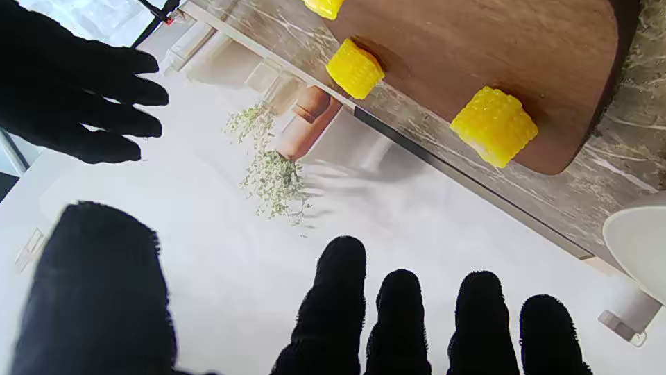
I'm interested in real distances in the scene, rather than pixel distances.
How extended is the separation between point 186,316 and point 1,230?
24.23 inches

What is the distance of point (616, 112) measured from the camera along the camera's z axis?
0.191 meters

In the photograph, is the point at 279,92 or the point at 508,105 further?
the point at 279,92

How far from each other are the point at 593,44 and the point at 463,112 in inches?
3.82

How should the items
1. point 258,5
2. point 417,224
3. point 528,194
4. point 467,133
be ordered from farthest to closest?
1. point 417,224
2. point 258,5
3. point 528,194
4. point 467,133

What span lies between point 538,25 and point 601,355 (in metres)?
0.502

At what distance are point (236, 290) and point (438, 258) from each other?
1.262 feet

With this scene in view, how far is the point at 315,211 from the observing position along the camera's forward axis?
73.0 cm

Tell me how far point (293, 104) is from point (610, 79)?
71.3cm

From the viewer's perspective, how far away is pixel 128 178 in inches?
37.45

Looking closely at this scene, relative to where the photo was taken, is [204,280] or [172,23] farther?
[172,23]

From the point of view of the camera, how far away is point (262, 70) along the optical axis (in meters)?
0.905

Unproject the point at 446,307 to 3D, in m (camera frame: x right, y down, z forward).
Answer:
(0.180, 0.190, 0.573)

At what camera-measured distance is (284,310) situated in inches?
26.98

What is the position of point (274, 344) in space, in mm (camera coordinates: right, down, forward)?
(-101, 277, 666)

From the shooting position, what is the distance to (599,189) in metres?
0.278

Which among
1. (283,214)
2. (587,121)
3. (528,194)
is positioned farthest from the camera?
(283,214)

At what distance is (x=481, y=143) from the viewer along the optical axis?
23.1 centimetres

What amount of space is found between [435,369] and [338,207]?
32.5cm

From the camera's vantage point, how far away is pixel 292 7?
17.49 inches

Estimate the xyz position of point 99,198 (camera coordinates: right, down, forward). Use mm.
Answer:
(-544, 28, 955)

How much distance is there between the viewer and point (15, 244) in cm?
97.8

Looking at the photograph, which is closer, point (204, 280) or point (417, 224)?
point (417, 224)
